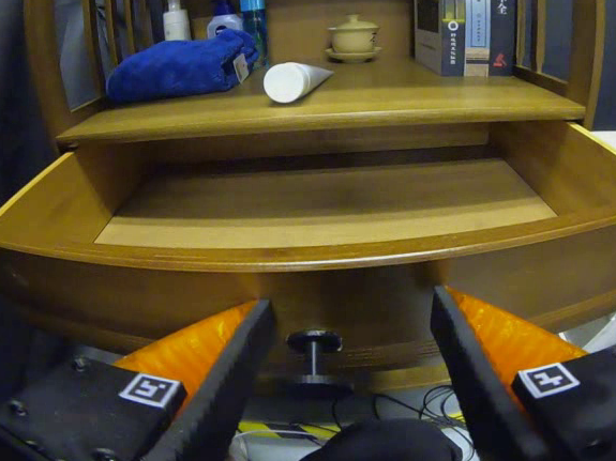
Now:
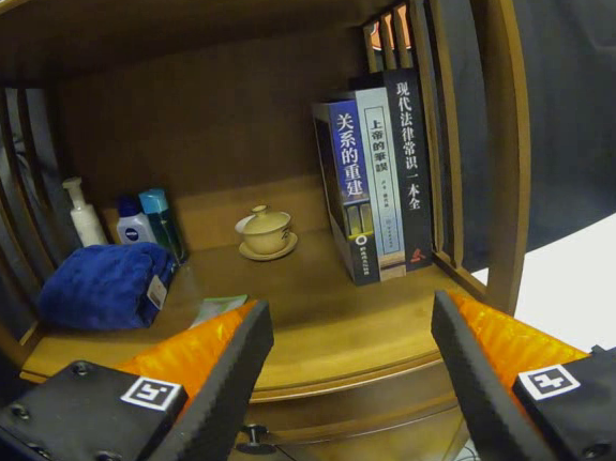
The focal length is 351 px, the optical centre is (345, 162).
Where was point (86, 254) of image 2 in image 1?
[170, 44]
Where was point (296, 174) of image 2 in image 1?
[388, 1]
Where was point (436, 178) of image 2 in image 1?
[522, 1]
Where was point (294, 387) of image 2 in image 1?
[376, 117]
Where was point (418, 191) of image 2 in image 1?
[506, 0]
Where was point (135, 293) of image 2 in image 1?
[218, 63]
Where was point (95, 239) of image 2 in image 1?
[182, 37]
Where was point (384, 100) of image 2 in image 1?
out of view
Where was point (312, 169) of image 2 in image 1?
out of view
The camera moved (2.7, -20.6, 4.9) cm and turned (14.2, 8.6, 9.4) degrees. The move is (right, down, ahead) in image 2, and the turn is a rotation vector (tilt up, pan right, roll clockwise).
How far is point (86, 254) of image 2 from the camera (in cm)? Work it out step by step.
In image 1: (170, 44)
Lens distortion: too large to triangulate
Depth by eye ≈ 42.1 cm
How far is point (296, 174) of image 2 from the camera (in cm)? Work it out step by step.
In image 1: (388, 1)
Lens distortion: too large to triangulate
Depth by eye ≈ 60.5 cm
